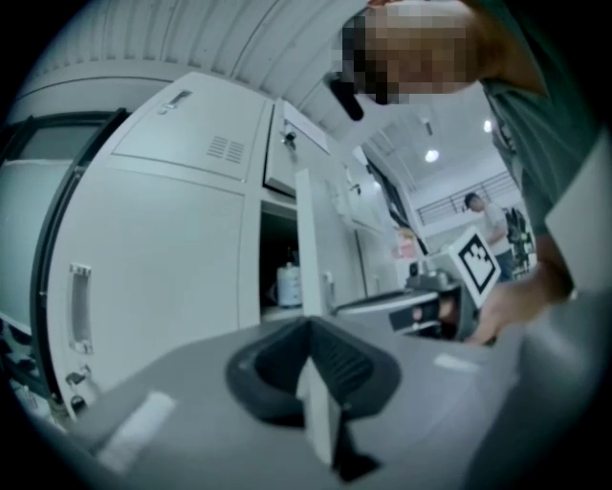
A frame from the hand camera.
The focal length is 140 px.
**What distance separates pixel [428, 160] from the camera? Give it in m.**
4.39 m

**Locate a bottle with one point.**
[290, 286]

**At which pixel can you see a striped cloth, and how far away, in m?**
The camera can't see the striped cloth from here.

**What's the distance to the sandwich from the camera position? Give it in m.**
I can't spot any sandwich.

